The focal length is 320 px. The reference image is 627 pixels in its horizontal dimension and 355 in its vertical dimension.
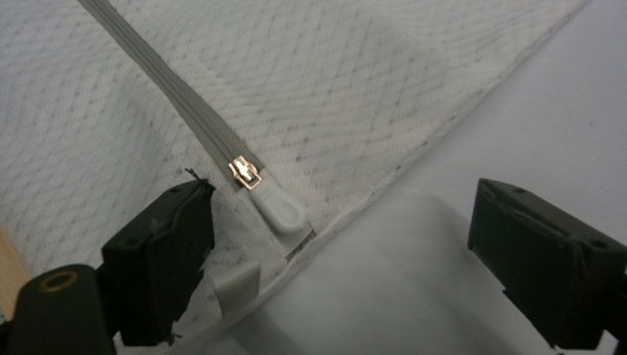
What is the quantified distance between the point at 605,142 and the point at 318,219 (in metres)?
0.120

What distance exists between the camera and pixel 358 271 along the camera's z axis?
0.402 feet

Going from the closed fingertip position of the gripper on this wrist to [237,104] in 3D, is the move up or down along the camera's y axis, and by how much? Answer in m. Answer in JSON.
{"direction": "up", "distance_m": 0.039}

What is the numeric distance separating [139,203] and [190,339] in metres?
0.054

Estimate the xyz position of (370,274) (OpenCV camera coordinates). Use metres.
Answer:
(0.022, 0.037, 0.123)

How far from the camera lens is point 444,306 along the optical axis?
118mm

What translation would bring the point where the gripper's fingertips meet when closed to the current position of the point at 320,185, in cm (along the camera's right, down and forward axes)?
(-0.6, -0.6, 0.4)

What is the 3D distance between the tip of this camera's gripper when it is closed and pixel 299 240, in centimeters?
2.0

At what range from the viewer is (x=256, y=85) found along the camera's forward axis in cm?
13.9

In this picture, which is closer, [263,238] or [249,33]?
[263,238]

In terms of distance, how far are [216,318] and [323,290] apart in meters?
0.035

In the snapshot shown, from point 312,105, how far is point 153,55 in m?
0.083

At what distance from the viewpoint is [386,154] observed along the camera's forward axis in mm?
127

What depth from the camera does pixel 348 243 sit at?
4.37 inches

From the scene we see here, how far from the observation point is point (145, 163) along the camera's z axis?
12.9 centimetres

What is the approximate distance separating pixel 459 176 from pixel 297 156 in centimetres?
6.7

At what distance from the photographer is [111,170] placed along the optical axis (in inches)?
5.19

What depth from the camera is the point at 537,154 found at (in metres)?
0.131

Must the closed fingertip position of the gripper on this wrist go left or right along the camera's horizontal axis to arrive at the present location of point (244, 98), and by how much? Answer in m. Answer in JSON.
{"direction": "left", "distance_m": 0.037}

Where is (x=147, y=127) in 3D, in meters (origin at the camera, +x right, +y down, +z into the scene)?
(-0.069, -0.021, 0.134)

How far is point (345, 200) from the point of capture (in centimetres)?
11.5

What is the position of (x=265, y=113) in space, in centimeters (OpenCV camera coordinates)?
(-1.9, -2.6, 13.0)

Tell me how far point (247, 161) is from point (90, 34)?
119 millimetres
